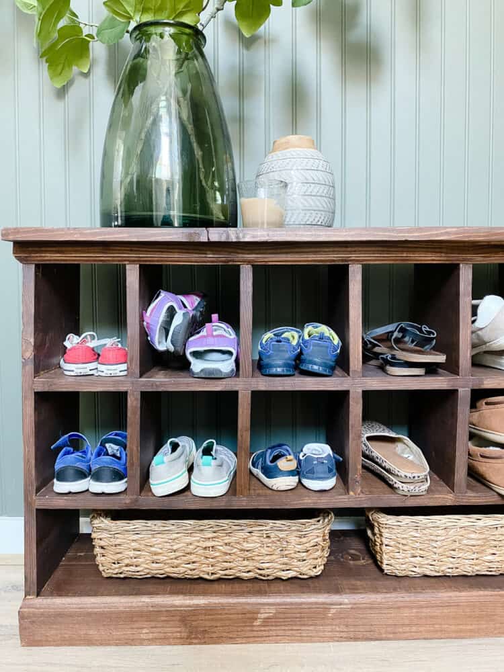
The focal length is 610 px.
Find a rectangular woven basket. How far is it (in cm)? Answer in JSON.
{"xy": [212, 548], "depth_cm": 110.3}
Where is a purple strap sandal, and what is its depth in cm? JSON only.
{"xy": [173, 320], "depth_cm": 105.7}
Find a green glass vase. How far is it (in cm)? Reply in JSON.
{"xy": [166, 136], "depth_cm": 107.3}
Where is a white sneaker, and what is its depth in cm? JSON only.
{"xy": [172, 466], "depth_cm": 106.6}
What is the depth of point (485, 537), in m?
1.109
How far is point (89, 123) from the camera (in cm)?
129.6
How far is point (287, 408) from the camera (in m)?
1.322
